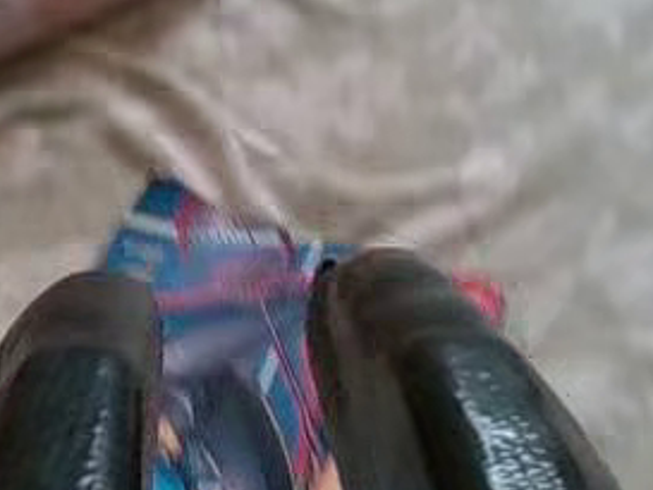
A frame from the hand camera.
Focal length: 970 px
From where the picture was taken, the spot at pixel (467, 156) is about 42.8 cm away.
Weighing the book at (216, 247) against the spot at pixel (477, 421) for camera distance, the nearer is the spot at pixel (477, 421).
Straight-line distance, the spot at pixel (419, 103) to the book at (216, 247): 12.9 cm.
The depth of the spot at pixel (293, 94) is 44.2 cm.
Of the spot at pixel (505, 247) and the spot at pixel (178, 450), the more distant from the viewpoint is the spot at pixel (505, 247).
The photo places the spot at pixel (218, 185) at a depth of 40.3 cm.
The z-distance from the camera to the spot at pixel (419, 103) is 44.7 cm.
